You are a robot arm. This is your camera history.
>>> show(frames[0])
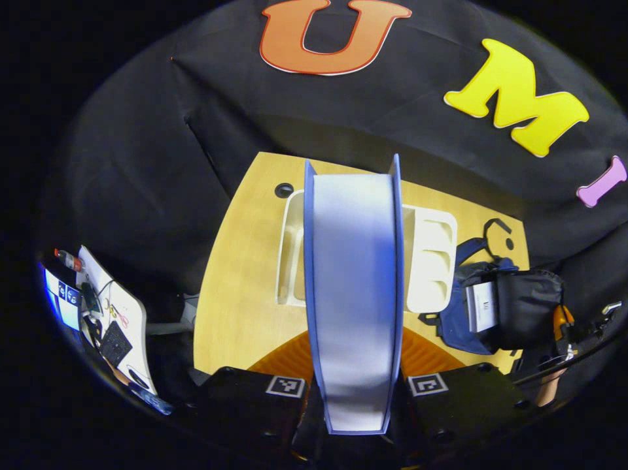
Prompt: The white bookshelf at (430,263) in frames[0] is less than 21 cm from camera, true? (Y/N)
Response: N.

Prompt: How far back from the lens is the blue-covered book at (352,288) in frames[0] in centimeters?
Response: Approximately 9.3 cm.

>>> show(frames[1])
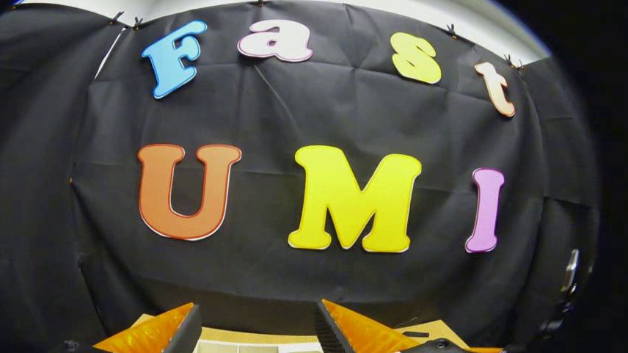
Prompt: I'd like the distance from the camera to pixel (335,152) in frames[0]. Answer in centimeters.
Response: Approximately 55.8 cm.

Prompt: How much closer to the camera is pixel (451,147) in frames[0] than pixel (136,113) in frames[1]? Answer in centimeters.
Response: 12.2 cm.

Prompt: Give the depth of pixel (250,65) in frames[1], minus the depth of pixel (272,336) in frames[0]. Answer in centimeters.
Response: 15.5 cm.

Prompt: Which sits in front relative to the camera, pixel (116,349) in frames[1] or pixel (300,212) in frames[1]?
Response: Pixel (116,349) in frames[1].

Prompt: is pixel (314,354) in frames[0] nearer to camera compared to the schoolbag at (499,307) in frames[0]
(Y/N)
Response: Y.

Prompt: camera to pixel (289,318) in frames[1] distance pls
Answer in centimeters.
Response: Approximately 53.4 cm.

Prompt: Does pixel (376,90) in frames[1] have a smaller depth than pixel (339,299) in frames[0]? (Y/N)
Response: N.

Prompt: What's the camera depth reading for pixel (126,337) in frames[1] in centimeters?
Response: Approximately 5.6 cm.

